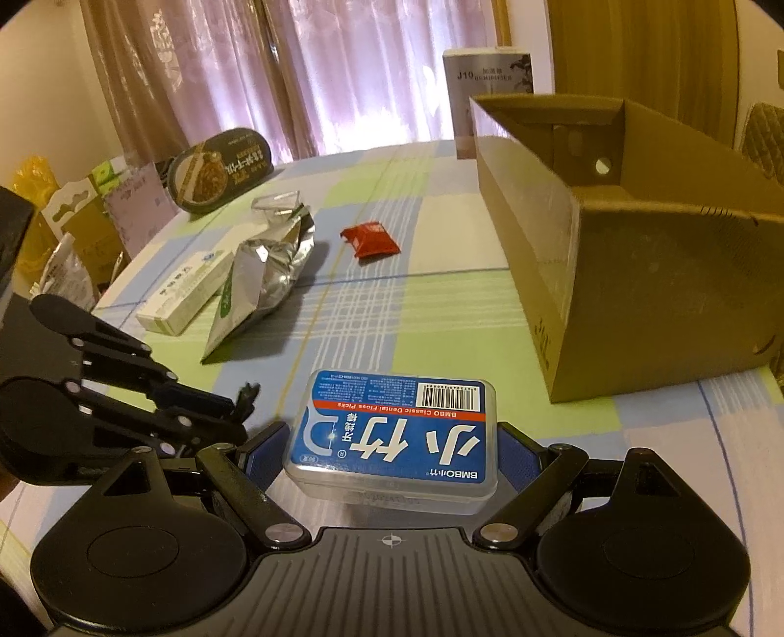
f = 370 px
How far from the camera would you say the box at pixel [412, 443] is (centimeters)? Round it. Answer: 12 centimeters from the camera.
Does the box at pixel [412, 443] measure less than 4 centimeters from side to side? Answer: no
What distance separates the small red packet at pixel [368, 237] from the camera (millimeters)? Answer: It's about 363 millimeters away.
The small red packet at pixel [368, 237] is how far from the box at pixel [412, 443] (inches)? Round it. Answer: Looks like 11 inches.
